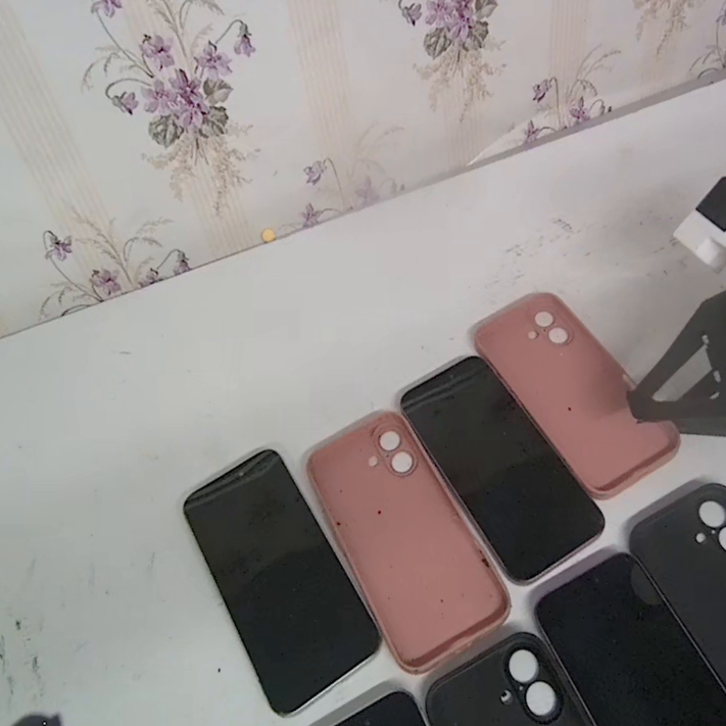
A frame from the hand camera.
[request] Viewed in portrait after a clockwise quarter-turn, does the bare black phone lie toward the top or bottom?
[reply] Bottom.
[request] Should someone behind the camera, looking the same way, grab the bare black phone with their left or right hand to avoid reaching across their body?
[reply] Right.
